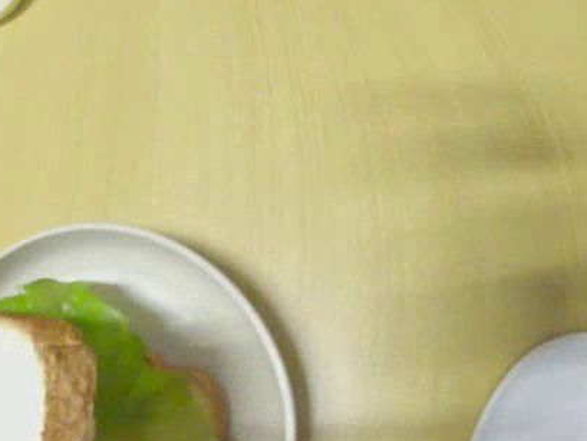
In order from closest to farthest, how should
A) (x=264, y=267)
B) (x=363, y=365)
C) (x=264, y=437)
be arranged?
(x=264, y=437) < (x=363, y=365) < (x=264, y=267)

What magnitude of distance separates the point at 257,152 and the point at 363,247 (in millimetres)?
77

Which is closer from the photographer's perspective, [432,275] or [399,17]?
[432,275]

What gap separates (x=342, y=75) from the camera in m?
0.251

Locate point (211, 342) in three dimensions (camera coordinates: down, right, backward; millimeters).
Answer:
(62, -35, -203)

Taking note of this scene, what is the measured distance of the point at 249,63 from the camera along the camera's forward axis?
0.867 ft

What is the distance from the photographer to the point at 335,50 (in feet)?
0.845

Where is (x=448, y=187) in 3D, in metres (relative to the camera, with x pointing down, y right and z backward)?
(-0.020, 0.078, -0.221)

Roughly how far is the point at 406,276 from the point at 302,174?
7.4 cm

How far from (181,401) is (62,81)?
0.851ft

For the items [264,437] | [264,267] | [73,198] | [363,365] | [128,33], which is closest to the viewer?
[264,437]

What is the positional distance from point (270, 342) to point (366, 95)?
0.152 m

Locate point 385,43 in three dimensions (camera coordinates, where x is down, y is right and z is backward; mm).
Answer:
(-113, 65, -254)

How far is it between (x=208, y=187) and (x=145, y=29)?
0.148 meters

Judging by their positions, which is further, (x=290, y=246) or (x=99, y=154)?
(x=99, y=154)

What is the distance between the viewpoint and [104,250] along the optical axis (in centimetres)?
21.4

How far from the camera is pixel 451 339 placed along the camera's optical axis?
19.8 centimetres

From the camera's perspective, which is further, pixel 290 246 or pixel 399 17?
pixel 399 17

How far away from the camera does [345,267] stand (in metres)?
0.217

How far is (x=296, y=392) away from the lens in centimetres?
20.1

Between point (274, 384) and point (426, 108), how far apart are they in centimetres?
17.0

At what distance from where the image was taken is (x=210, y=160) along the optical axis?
0.247m

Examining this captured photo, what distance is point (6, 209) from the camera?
0.868 feet
